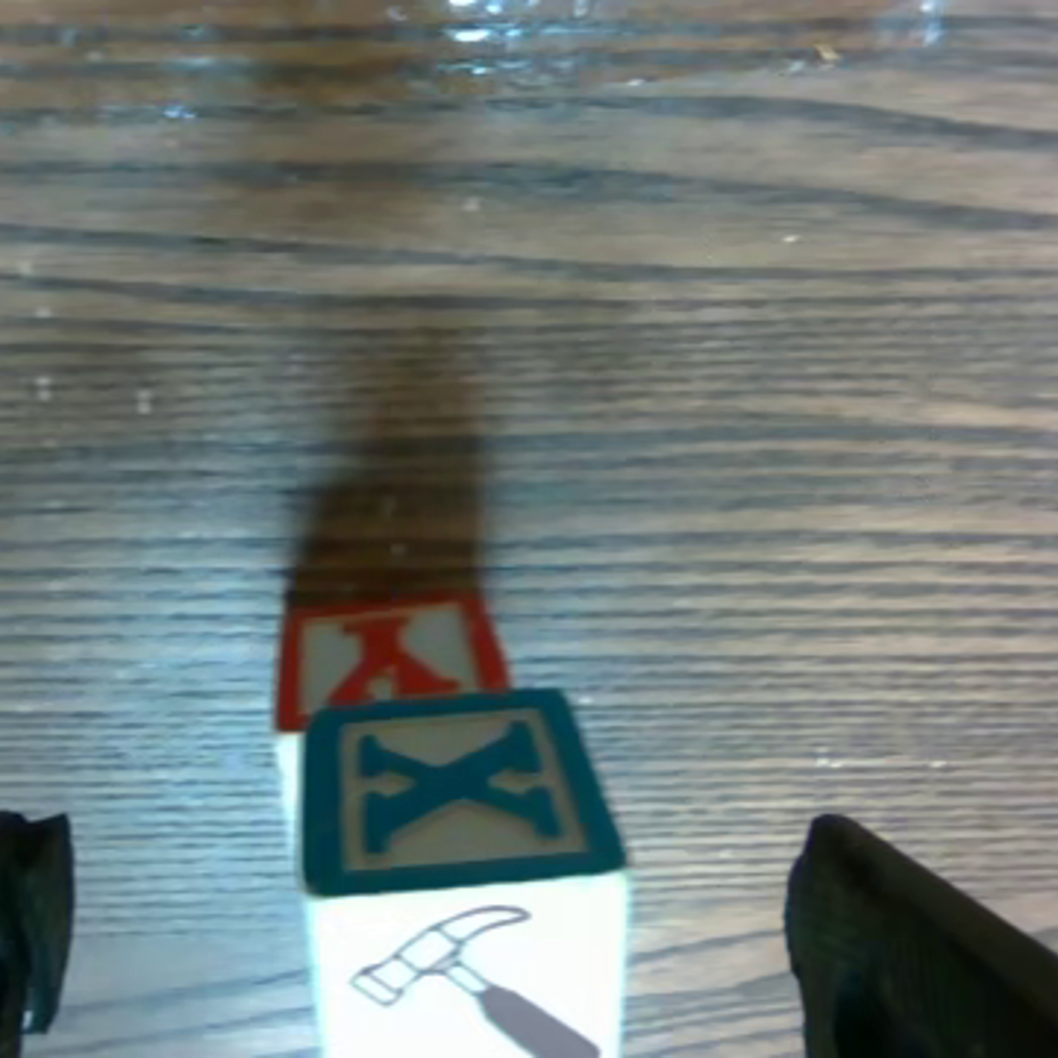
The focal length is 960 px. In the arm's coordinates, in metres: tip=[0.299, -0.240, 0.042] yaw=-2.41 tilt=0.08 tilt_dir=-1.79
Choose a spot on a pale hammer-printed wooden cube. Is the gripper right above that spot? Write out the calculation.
Pale hammer-printed wooden cube: pixel (459, 836)
Going straight down, the gripper lands at: (383, 869)
Offset right in the image: about 0.007 m
Offset up in the image: about 0.006 m
Image right, in the arm's axes = (cos(yaw), sin(yaw)) = (cos(-2.41), sin(-2.41)) = (-0.744, -0.668)
Image up, in the arm's axes = (-sin(yaw), cos(yaw)) = (0.668, -0.744)
Move = offset right * image right + offset up * image up = 0.007 * (-0.744, -0.668) + 0.006 * (0.668, -0.744) = (-0.001, -0.009) m
New position = tip + move = (0.299, -0.240) + (-0.001, -0.009) = (0.298, -0.249) m
Length of the move = sqrt((-0.001)^2 + (-0.009)^2) = 0.009 m
Lined up (within 0.02 m)? 0.009 < 0.02, so yes
